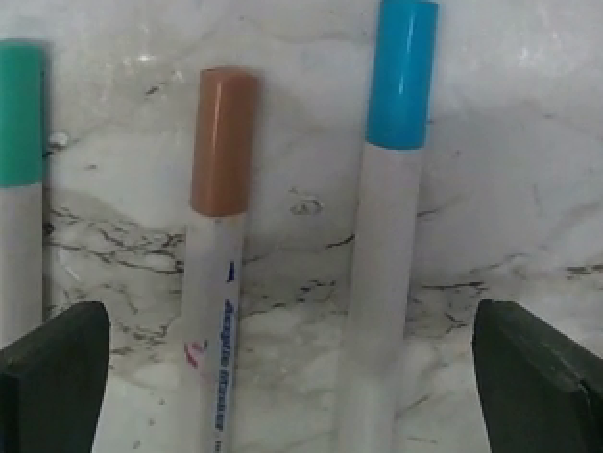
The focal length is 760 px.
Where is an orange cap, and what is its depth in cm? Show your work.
Location: (227, 89)
Edge pixels: (217, 215), (231, 67)
Size in the image = √((231 − 217)² + (215 − 67)²) = 149 px
Physical size ≈ 3.1 cm
Depth = focal length × physical size / size in the image = 760 × 3.1 / 149 = 15.8 cm
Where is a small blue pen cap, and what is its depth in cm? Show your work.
Location: (396, 118)
Edge pixels: (372, 70), (431, 77)
Size in the image = √((431 − 372)² + (77 − 70)²) = 59 px
Physical size ≈ 1.2 cm
Depth = focal length × physical size / size in the image = 760 × 1.2 / 59 = 15.5 cm
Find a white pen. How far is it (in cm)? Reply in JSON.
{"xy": [12, 64], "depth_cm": 15.7}
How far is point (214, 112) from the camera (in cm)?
15.8
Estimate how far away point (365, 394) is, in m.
0.178
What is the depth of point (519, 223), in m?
0.171
